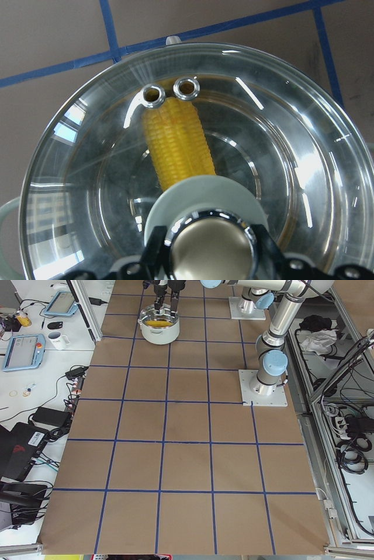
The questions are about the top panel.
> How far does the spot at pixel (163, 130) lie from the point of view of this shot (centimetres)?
22.0 centimetres
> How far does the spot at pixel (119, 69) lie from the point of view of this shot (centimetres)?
18.7 centimetres
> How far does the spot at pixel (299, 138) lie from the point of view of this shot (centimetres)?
20.2 centimetres
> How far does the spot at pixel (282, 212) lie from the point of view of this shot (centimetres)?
23.3 centimetres
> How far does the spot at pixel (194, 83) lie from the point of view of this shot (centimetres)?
20.3 centimetres
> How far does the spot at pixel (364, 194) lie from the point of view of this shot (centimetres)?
18.0 centimetres
